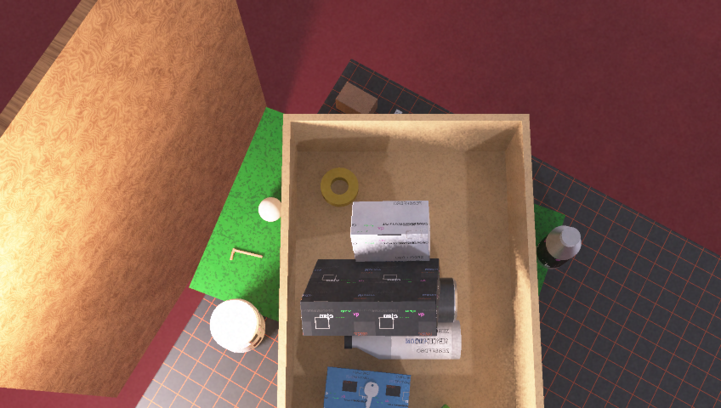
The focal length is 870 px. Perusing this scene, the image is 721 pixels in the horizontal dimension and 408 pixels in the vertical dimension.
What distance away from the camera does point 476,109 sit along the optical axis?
2587 millimetres

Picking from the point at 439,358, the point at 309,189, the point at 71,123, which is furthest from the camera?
the point at 309,189

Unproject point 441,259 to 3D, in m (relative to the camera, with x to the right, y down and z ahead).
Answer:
(0.142, 0.098, 1.527)

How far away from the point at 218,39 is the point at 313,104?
877mm

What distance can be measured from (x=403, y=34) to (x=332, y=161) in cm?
117.4

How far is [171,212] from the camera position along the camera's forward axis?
2000mm

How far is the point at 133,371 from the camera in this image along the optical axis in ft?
7.873

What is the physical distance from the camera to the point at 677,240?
1541mm

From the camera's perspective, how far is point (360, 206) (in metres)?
1.369

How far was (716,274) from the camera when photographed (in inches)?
60.11

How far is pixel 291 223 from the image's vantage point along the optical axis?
4.676ft

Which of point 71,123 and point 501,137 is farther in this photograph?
point 501,137

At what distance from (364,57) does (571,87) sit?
628 mm

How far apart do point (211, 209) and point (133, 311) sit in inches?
13.35

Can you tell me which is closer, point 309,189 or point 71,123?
point 71,123

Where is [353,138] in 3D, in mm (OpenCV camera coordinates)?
(-12, -112, 1503)

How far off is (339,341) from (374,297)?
0.254 meters

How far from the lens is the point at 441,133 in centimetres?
147.7

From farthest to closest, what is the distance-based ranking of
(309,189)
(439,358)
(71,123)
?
1. (309,189)
2. (439,358)
3. (71,123)

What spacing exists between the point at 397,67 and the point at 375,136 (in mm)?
1169

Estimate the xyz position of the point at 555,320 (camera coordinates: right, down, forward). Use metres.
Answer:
(0.338, 0.202, 1.506)

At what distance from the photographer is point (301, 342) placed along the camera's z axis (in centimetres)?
149.2

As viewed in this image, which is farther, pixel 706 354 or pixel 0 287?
pixel 706 354
